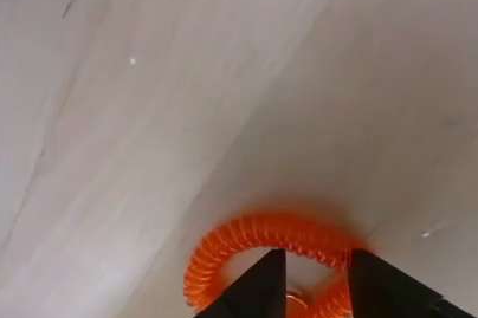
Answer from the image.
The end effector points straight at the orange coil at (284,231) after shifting 0.01 m left and 0.01 m up.
